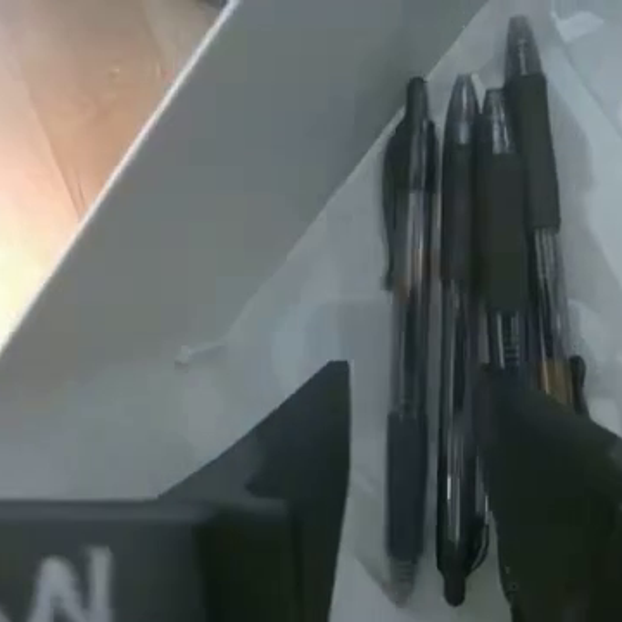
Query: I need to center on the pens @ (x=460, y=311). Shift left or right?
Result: Right
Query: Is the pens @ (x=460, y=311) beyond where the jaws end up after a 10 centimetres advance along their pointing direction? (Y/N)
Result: N
